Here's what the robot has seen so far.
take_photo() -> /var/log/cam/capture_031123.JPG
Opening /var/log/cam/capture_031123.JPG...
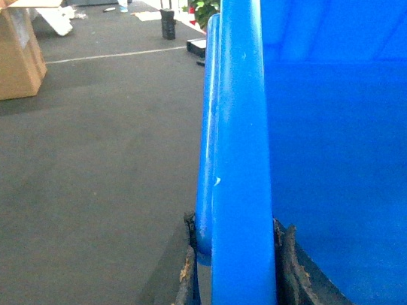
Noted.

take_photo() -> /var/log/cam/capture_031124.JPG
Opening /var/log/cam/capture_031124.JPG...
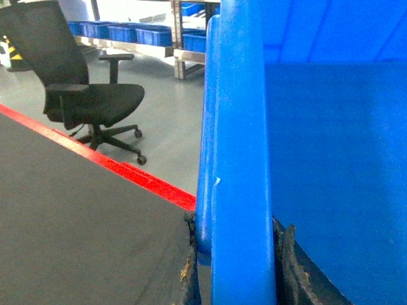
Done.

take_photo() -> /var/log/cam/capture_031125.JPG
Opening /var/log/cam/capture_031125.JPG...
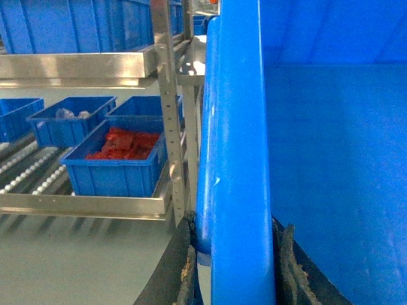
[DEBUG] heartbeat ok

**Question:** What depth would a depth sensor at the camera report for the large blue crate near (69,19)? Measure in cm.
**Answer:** 81.4

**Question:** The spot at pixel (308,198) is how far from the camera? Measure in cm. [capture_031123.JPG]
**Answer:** 24.4

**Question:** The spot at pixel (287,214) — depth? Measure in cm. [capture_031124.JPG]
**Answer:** 23.8

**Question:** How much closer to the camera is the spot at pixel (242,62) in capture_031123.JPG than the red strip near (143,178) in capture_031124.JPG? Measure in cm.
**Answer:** 47.8

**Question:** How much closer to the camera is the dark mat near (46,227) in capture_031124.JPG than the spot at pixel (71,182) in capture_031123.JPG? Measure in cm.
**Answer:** 10.7

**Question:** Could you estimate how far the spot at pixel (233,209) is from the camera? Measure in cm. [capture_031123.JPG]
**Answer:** 7.8

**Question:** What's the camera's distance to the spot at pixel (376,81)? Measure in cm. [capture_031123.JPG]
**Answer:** 28.5

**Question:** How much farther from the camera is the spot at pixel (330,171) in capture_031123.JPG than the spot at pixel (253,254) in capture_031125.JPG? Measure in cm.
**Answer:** 17.8

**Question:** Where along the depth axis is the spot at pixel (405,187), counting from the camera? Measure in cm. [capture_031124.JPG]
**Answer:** 23.8

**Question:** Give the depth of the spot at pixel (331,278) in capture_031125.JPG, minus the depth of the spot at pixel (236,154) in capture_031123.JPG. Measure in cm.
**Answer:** 12.5

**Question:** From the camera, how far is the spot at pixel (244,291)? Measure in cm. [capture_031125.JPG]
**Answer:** 6.7

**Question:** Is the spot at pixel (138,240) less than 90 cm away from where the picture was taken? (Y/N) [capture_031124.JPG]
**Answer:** Y

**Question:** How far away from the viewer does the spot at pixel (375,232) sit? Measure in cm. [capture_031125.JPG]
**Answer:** 22.7

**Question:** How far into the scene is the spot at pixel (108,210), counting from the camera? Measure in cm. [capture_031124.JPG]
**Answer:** 51.6

